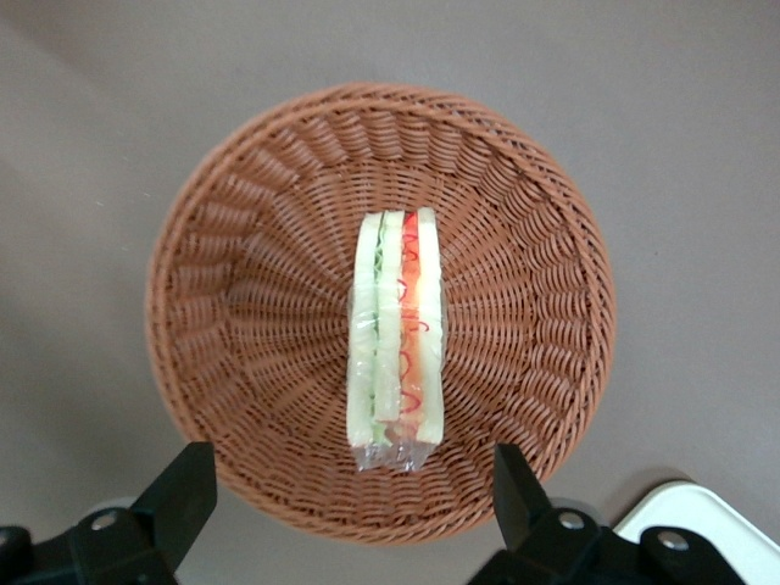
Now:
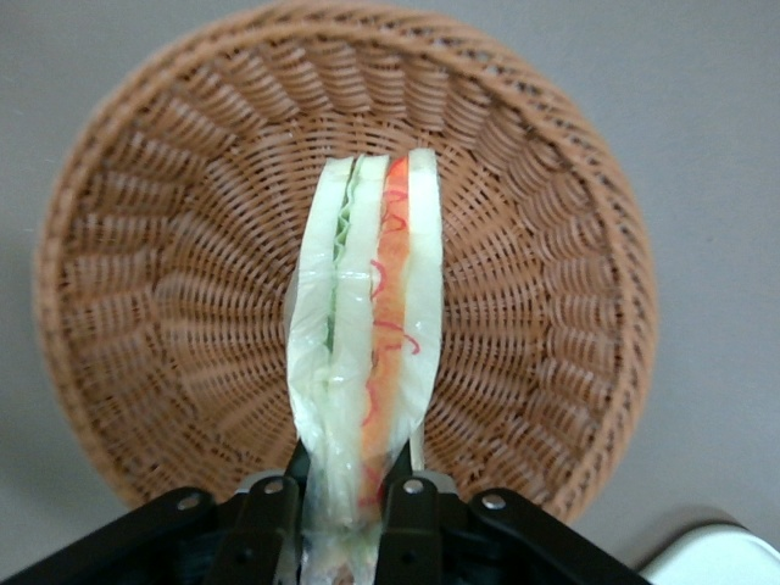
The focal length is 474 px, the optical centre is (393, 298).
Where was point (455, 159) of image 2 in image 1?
[464, 193]
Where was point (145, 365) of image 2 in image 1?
[219, 354]
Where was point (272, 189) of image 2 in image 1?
[326, 216]
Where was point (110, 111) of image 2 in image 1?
[217, 159]
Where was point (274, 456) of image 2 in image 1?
[320, 430]
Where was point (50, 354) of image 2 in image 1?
[155, 340]
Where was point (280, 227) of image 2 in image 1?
[332, 244]
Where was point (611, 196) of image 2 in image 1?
[579, 219]
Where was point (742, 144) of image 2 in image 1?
[675, 183]
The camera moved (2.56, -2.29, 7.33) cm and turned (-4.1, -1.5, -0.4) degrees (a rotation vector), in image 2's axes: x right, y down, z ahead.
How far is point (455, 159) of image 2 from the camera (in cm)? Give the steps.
Same point in image 1: (464, 193)
Lens distortion: small
With the camera's turn undone = (464, 193) rotated by (4.1, 1.5, 0.4) degrees = (479, 157)
Parallax in x = 479 − 455 = 24 px
Pixels from centre = 479 − 393 = 86 px
Depth = (focal length × move right − pixels from centre × move ahead) ÷ parallax = (474 × 2.56 − 86 × 7.33) ÷ 24 = (1213.44 − 630.38) ÷ 24 = 583.06 ÷ 24 = 24.3 cm
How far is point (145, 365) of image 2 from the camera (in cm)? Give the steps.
Same point in image 1: (219, 354)
Lens distortion: small
With the camera's turn undone = (219, 354) rotated by (4.1, 1.5, 0.4) degrees = (234, 318)
Parallax in x = 234 − 145 = 89 px
Pixels from centre = 234 − 393 = -159 px
Depth = (focal length × move right − pixels from centre × move ahead) ÷ parallax = (474 × 2.56 − (-159) × 7.33) ÷ 89 = (1213.44 − (-1165.47)) ÷ 89 = 2378.91 ÷ 89 = 26.7 cm
